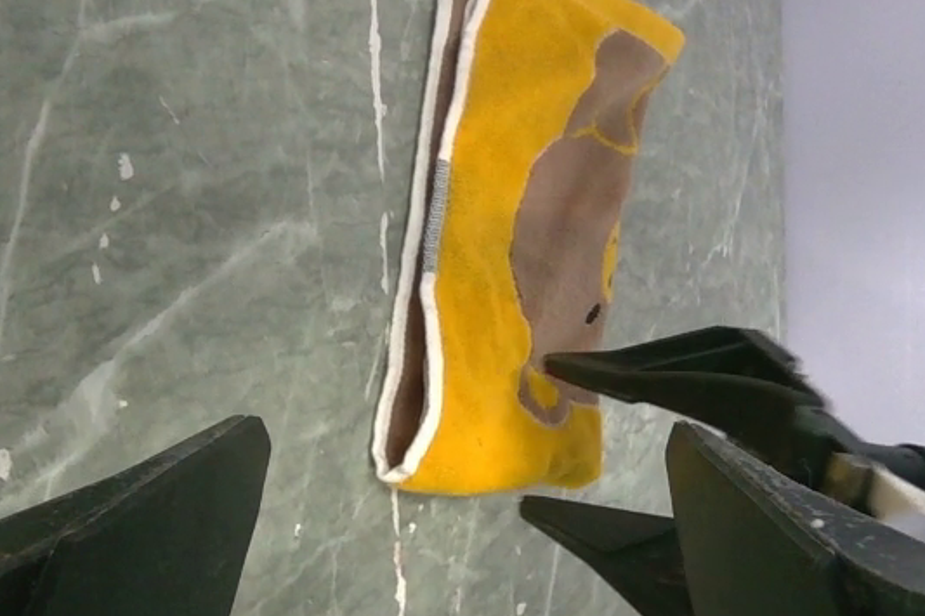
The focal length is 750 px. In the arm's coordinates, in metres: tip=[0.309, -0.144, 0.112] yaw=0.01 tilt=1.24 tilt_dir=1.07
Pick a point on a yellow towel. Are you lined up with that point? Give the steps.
Yellow towel: pixel (554, 54)
Where the gripper would land if lowered vertically: (164, 421)
Offset right in the picture ~ 0.158 m
Offset up in the picture ~ 0.161 m
Picture right, in the arm's axes = (cos(yaw), sin(yaw)) = (cos(0.01), sin(0.01)) = (1.000, 0.010)
Picture up, in the arm's axes = (-sin(yaw), cos(yaw)) = (-0.010, 1.000)
Move = offset right * picture right + offset up * picture up = 0.158 * (1.000, 0.010) + 0.161 * (-0.010, 1.000) = (0.156, 0.163) m
Target = tip + move = (0.309, -0.144) + (0.156, 0.163) = (0.465, 0.019) m
Distance to move = sqrt(0.156**2 + 0.163**2) = 0.226 m
Lined up (within 0.02 m)? 0.226 >= 0.02, so no
